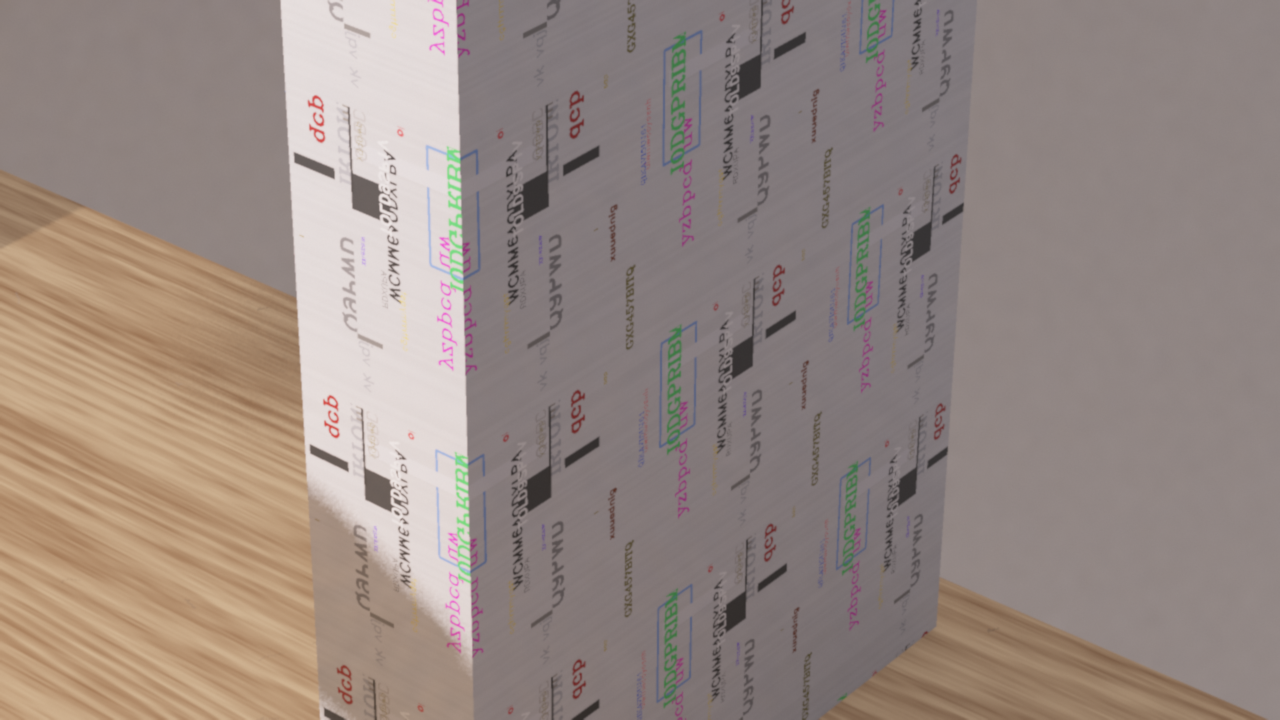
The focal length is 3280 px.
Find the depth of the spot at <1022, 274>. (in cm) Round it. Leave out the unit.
251
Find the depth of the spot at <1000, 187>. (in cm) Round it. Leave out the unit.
263
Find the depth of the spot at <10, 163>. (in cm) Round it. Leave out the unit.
266
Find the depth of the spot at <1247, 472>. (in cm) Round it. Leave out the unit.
227
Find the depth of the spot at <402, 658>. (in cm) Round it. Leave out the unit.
81
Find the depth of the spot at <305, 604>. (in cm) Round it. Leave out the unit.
99
